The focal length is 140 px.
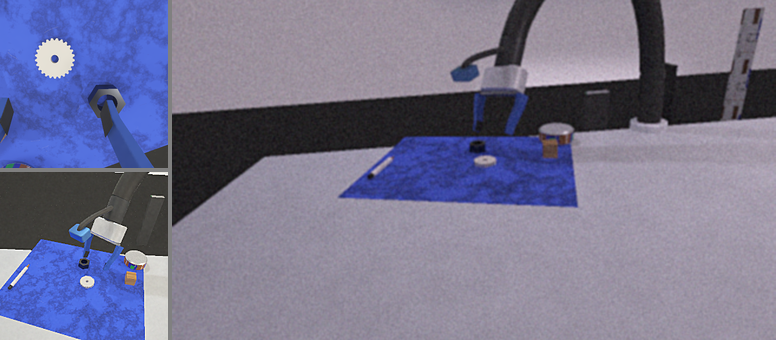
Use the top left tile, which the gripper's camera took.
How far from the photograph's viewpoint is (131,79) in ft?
0.647

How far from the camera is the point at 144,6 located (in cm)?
17.6

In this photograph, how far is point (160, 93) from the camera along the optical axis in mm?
205

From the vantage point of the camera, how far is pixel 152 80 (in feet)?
0.655

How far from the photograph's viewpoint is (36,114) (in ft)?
0.657

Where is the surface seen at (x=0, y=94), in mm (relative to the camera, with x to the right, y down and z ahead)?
(-121, 15, 189)

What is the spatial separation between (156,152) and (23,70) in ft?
4.005

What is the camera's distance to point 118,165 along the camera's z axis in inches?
44.50

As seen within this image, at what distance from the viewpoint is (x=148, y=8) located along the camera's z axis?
177 mm

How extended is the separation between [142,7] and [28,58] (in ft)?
0.493

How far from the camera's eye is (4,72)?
0.596ft

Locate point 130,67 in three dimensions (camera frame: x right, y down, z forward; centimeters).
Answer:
(5.8, -2.1, 19.3)

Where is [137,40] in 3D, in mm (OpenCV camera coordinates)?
(64, -53, 185)

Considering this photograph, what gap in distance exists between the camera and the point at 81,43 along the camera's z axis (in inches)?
7.10

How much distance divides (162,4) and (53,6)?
4.92 inches
